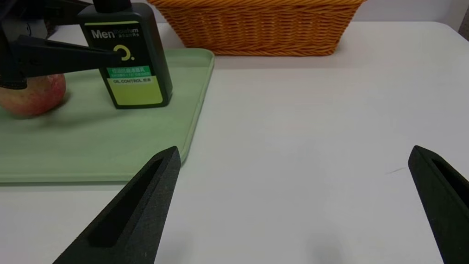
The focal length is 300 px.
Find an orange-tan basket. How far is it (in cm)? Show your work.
Pixel: (231, 27)
Opposite edges: (172, 28), (345, 28)
Size in pixels = 345 - 172 = 173 px
Actual size ~ 23.9 cm
Depth = focal length * actual size / size in pixels = 300 * 23.9 / 173 = 41.4 cm
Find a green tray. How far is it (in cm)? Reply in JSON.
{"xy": [89, 142], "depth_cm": 29.8}
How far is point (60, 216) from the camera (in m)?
0.233
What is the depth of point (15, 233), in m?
0.222
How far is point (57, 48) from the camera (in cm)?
24.5
